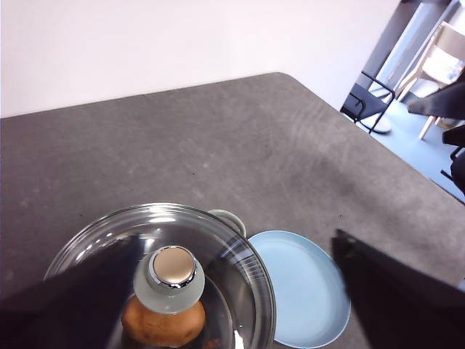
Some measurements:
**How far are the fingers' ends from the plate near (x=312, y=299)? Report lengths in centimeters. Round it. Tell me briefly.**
4 cm in a straight line.

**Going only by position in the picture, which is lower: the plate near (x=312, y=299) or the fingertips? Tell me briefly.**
In the picture, the plate near (x=312, y=299) appears lower than the fingertips.

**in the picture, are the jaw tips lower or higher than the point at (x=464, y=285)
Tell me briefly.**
In the picture, the jaw tips appear higher than the point at (x=464, y=285).

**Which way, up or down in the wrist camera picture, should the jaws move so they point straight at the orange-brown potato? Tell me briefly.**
Looks like down.

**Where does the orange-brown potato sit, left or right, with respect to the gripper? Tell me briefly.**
Left, judging by the image.

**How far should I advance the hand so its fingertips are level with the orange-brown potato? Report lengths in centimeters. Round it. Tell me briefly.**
About 15 cm.

